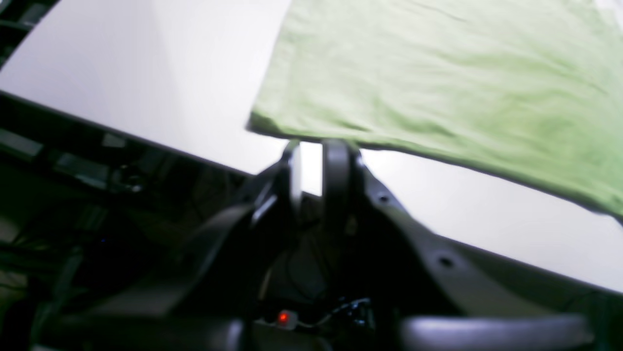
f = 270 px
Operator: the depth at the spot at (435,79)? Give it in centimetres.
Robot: 27.4 cm
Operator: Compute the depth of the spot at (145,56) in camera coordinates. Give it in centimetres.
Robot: 22.6 cm
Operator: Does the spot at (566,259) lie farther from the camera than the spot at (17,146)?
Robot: no
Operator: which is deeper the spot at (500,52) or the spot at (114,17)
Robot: the spot at (500,52)
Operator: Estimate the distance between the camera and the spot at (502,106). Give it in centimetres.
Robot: 27.8 cm
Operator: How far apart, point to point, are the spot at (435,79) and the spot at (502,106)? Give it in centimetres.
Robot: 7.8 cm
